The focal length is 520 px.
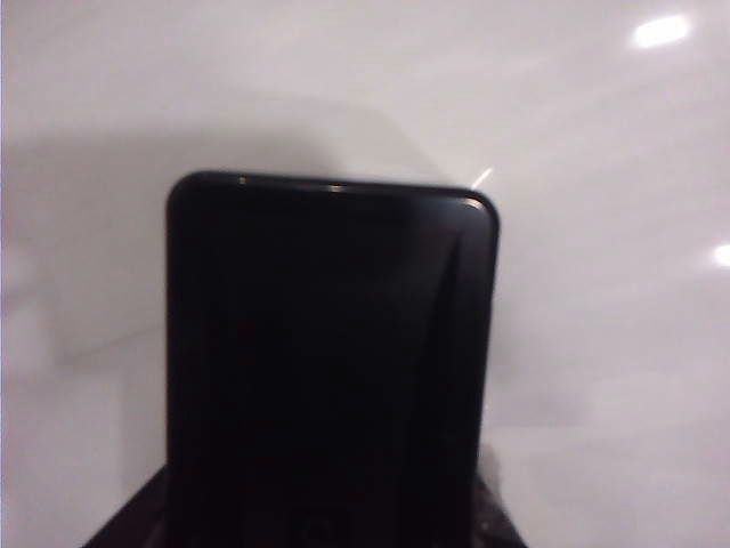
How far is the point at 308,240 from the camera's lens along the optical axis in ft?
0.317

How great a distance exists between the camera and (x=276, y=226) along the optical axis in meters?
0.096

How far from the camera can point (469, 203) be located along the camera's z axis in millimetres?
97

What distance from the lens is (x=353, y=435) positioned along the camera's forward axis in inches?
4.09

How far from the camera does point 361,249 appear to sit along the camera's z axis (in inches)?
3.82
